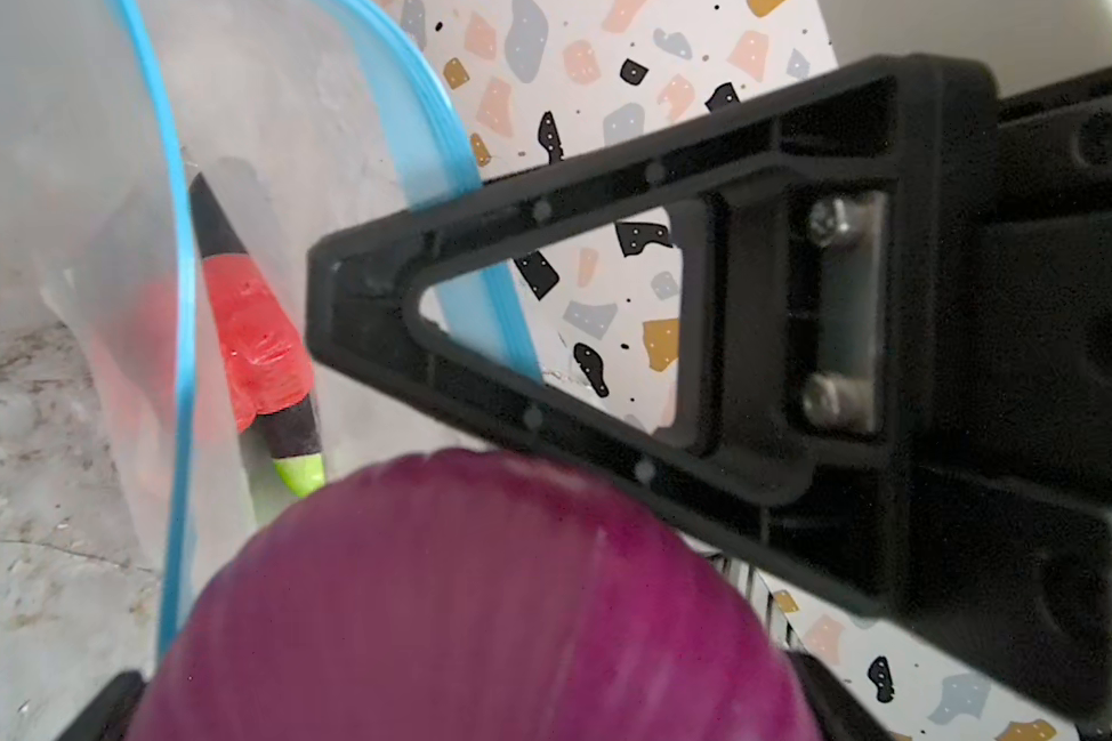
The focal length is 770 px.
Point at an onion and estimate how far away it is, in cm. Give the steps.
Pixel: (480, 622)
Edge pixels: (150, 686), (800, 686)
Size in the image = 800 - 150 = 650 px
Physical size ≈ 6.2 cm
Depth = focal length * physical size / size in the image = 770 * 6.2 / 650 = 7.3 cm
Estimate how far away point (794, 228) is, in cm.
10.3
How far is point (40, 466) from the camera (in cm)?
27.2
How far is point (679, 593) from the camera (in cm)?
7.2
